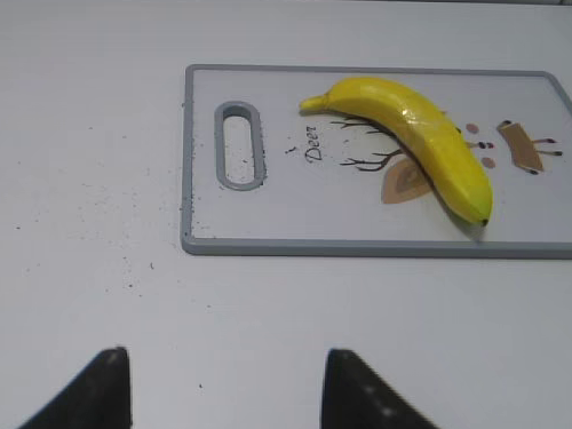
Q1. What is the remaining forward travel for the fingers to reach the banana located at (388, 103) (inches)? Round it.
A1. 15in

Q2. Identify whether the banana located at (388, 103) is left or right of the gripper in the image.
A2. right

